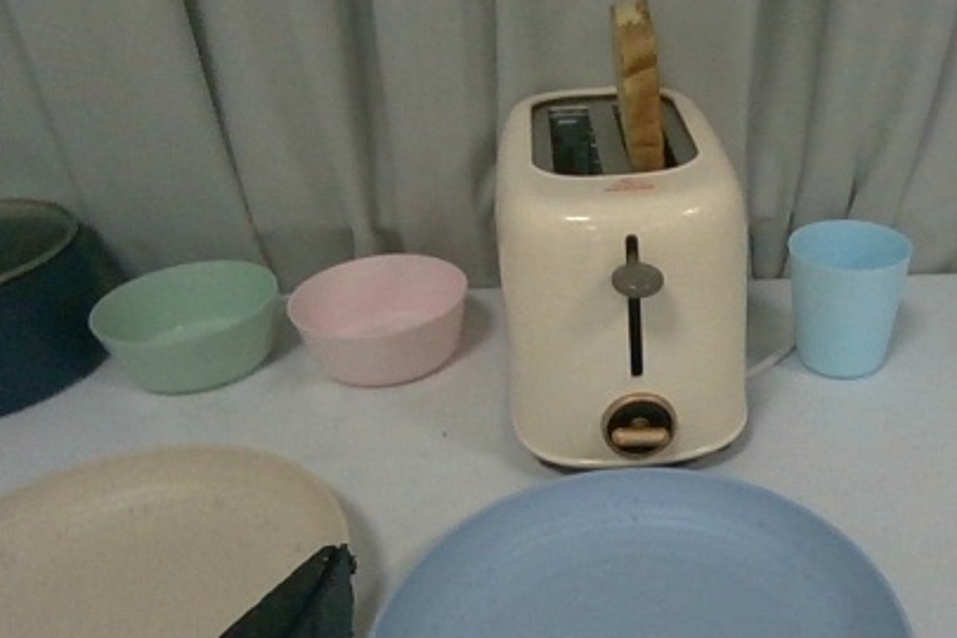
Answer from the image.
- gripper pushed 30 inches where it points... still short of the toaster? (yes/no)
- no
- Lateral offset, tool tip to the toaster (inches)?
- 0.3 inches left or so.
